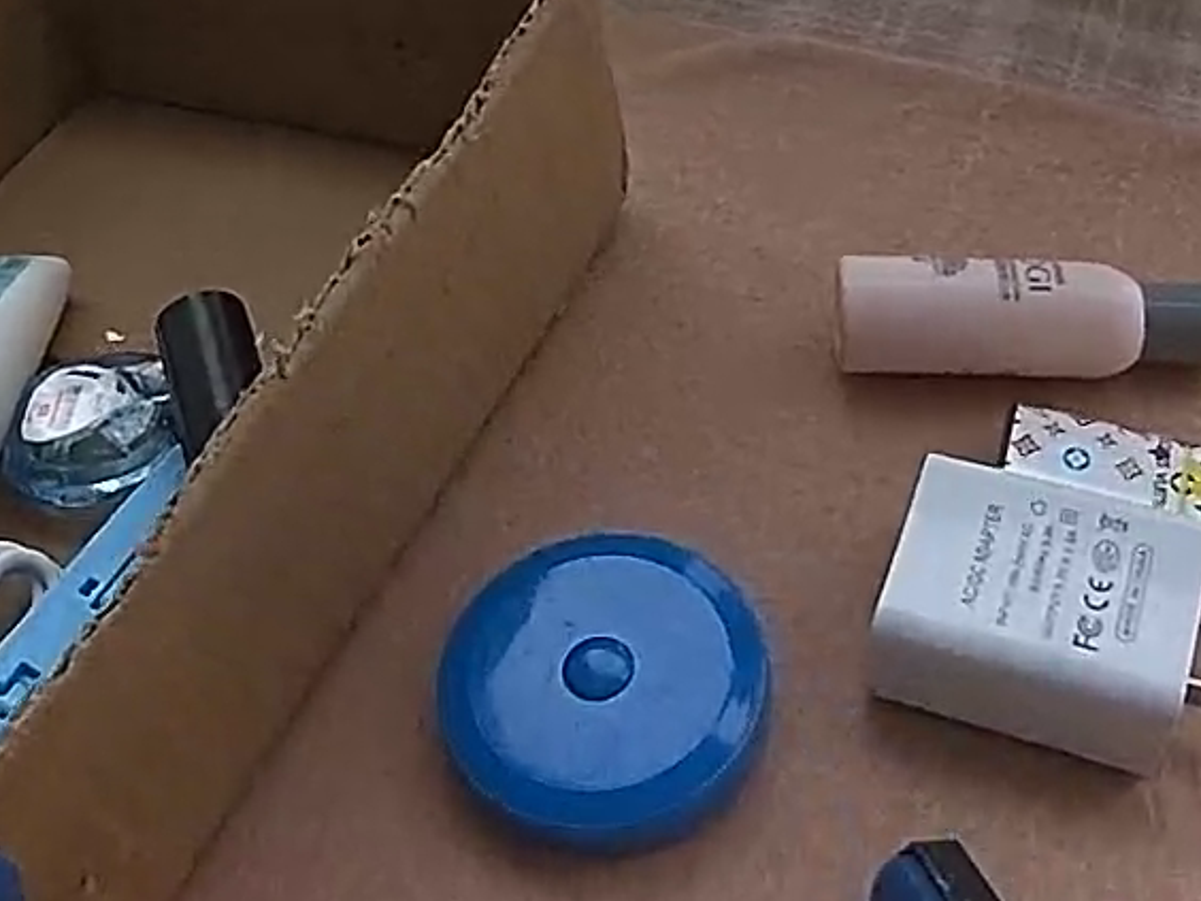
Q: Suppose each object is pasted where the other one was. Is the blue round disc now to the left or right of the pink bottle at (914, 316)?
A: right
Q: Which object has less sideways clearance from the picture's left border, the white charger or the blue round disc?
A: the blue round disc
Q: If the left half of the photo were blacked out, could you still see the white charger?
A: yes
